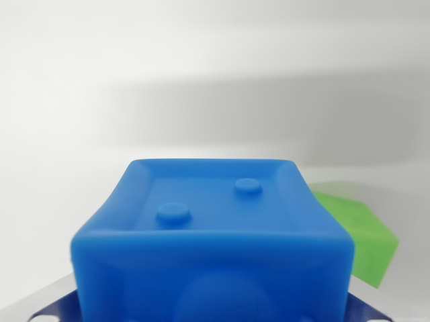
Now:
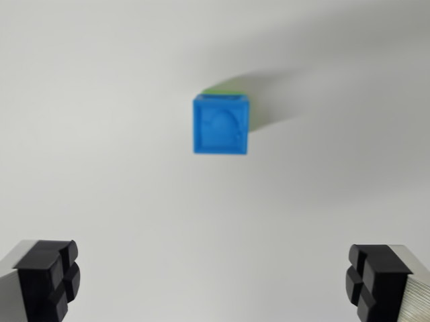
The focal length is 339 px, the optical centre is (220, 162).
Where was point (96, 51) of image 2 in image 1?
[121, 85]
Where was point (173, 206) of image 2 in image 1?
out of view
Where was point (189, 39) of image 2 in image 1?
[292, 101]
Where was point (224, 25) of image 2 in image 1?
[361, 91]
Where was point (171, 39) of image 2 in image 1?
[262, 93]
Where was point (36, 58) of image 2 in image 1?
[5, 72]
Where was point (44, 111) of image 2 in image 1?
[3, 165]
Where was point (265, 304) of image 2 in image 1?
out of view
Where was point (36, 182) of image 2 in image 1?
out of view
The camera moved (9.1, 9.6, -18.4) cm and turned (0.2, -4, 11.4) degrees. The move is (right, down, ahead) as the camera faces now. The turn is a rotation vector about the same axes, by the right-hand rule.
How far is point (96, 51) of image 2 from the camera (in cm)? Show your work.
In image 1: (121, 85)
Lens distortion: small
With the camera's turn undone = (121, 85) rotated by (-0.2, 4, -11.4) degrees = (133, 106)
Parallax in y = 106 - 51 = 55 px
Pixels from centre = 106 - 162 = -56 px
Depth = (focal length × move down - pixels from centre × move ahead) / parallax = (339 × 9.6 - (-56) × (-18.4)) / 55 = (3254.4 - 1030.4) / 55 = 2224 / 55 = 40.4 cm
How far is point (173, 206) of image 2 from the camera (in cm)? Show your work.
In image 1: out of view, so can't triangulate
Depth by eye ≈ 46.5 cm
